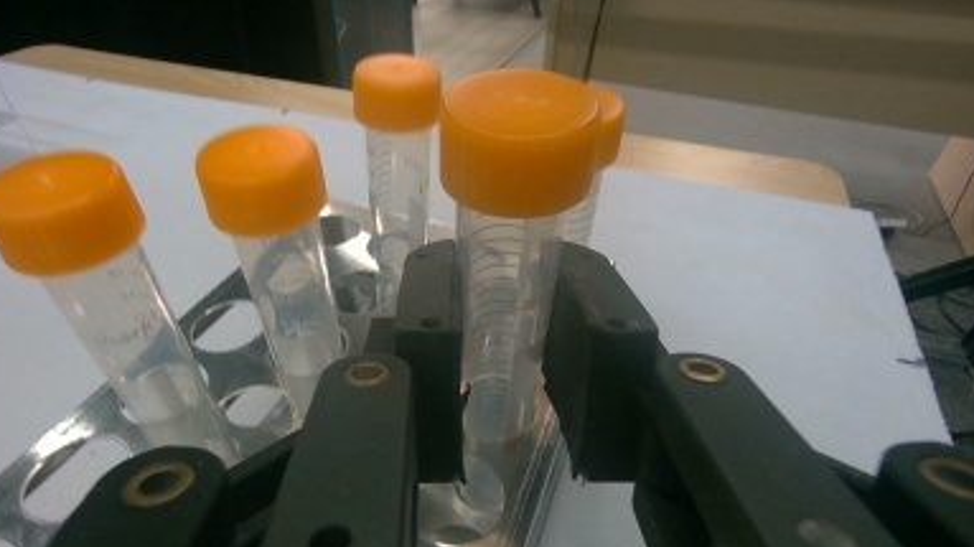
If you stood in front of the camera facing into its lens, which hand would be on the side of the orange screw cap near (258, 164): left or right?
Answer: right
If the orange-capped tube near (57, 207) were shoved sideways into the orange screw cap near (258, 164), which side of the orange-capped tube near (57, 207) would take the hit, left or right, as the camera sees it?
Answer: right
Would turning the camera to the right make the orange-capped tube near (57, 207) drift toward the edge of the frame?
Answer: yes
